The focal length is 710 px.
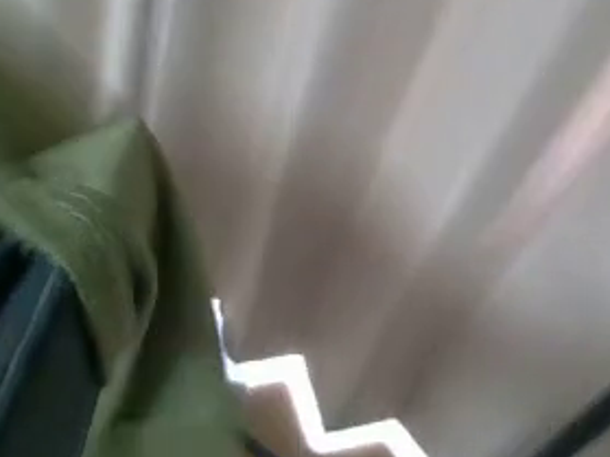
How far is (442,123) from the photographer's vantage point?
0.639 metres

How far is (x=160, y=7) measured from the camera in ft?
2.278

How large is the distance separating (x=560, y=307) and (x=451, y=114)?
249 mm

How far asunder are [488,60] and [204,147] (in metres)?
0.355

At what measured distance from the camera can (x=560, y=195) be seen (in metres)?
0.635

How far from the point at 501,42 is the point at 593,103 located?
0.295ft

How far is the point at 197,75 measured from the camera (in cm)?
73.4

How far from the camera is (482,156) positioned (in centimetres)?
64.5

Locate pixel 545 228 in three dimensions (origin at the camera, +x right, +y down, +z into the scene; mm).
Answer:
(230, 0, 671)

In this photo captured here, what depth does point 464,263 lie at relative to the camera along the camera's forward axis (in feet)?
2.469

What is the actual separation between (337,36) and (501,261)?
0.942 feet

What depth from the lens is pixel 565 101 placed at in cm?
56.8

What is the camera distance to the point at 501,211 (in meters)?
0.680

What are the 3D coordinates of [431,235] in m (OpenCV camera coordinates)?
(0.134, 0.007, 0.746)

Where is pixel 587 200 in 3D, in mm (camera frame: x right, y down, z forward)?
(253, -25, 624)

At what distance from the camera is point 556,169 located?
0.617 m
